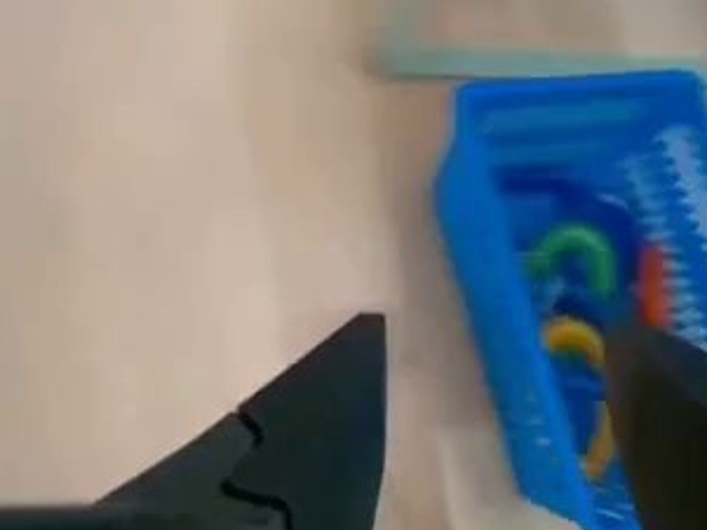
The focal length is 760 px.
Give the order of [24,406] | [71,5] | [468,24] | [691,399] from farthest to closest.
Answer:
1. [468,24]
2. [71,5]
3. [24,406]
4. [691,399]

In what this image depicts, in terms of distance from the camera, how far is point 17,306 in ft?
0.81

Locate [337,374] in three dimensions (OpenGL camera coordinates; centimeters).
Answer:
(-0.2, -1.2, -8.4)

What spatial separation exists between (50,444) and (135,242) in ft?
0.22

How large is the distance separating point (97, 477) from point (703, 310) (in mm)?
227

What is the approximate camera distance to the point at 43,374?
244 millimetres

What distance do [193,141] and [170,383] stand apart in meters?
0.09

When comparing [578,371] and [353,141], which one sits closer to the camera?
[578,371]

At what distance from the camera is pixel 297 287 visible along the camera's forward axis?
275 millimetres

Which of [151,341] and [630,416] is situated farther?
[151,341]

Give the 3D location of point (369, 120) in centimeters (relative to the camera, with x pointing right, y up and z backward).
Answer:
(0.7, 5.8, -30.5)

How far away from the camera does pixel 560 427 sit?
0.730 feet

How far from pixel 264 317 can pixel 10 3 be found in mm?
143

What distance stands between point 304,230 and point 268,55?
7.4cm

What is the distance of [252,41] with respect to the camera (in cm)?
30.1

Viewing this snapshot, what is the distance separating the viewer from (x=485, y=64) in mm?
330

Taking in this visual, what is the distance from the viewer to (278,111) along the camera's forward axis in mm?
295

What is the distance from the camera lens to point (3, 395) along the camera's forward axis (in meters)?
0.24

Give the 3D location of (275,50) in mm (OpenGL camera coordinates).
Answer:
(-30, 85, -302)

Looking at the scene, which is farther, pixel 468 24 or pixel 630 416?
pixel 468 24

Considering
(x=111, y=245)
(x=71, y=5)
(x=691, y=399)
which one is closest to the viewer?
(x=691, y=399)

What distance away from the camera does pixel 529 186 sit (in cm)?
31.0

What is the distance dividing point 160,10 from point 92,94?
4.5 centimetres
